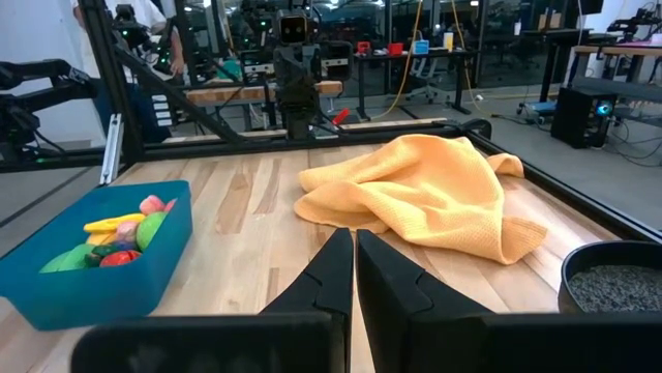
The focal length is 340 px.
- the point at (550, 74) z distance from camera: 3.81 m.
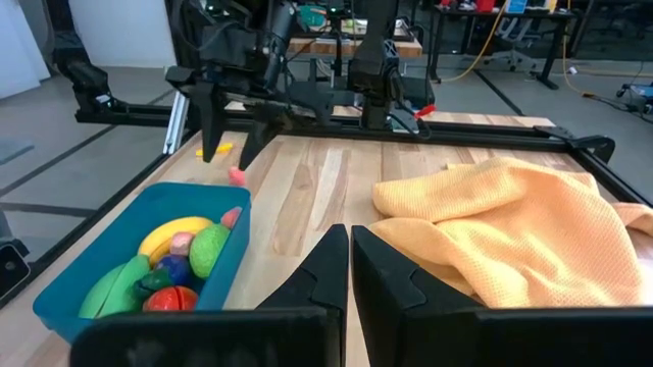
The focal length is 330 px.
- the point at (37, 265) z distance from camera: 0.36 m.
